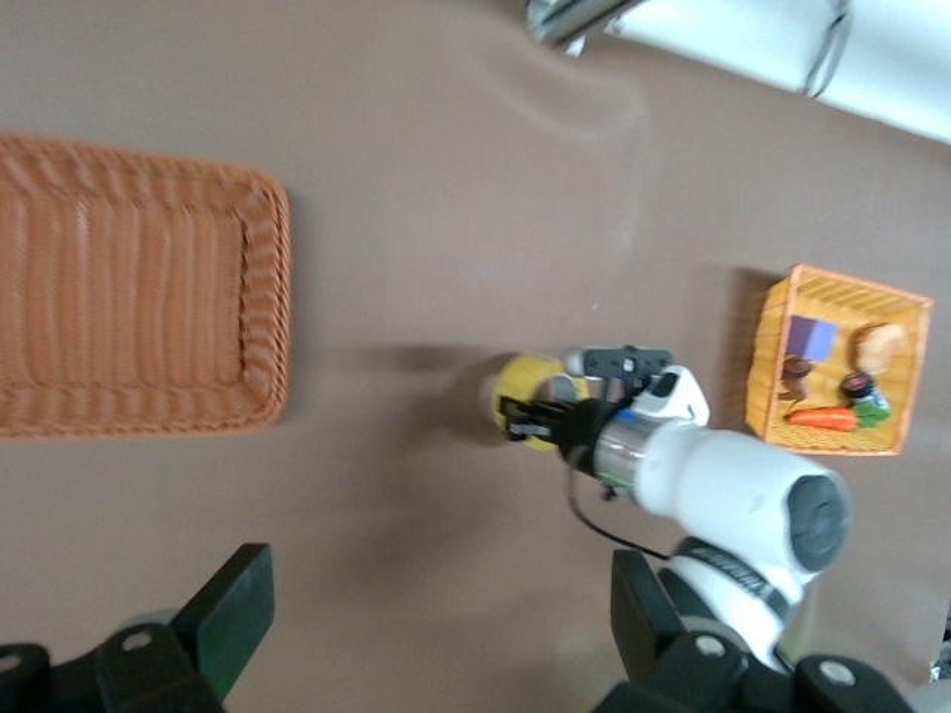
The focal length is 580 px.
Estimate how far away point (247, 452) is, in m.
0.604
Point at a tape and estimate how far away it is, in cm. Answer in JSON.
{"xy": [526, 375], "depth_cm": 65.6}
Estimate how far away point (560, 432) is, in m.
0.566
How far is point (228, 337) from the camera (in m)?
0.577
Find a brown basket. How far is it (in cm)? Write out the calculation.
Pixel: (146, 260)
Edges: (144, 153), (144, 434)
Apparent size = 434 - 153 = 281 px
True size ≈ 24.3 cm
Depth = focal length · true size / apparent size = 580 · 24.3 / 281 = 50.2 cm
